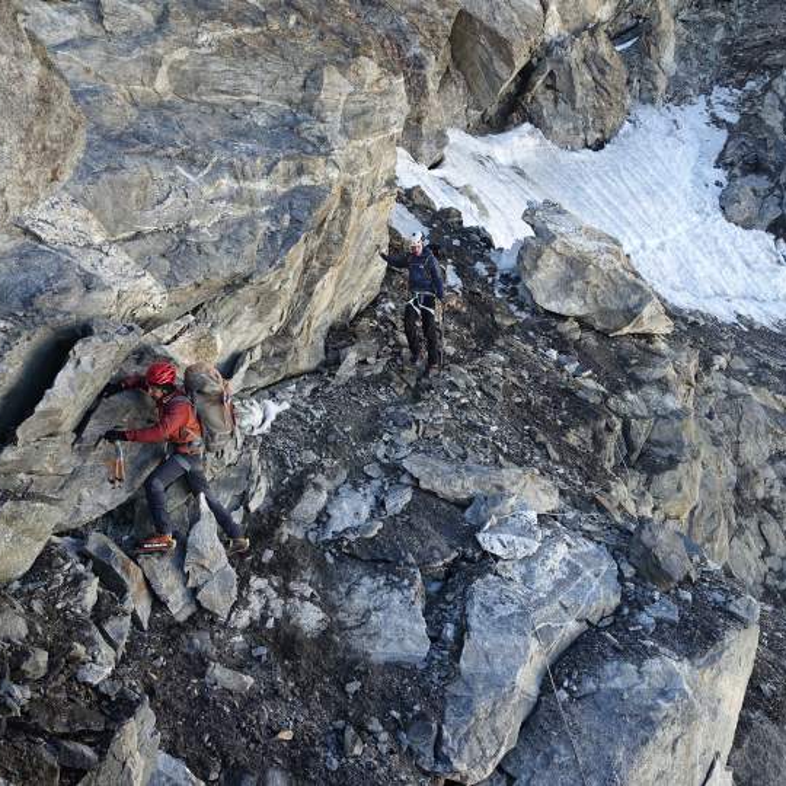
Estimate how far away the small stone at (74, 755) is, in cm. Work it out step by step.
Edge pixels: (52, 750), (98, 757)
Actual size ≈ 33.7 cm
Apparent size = √((98 - 52)² + (757 - 750)²) = 47 px
Focal length ≈ 970 px
Depth = focal length × actual size / apparent size = 970 × 33.7 / 47 = 695.5 cm
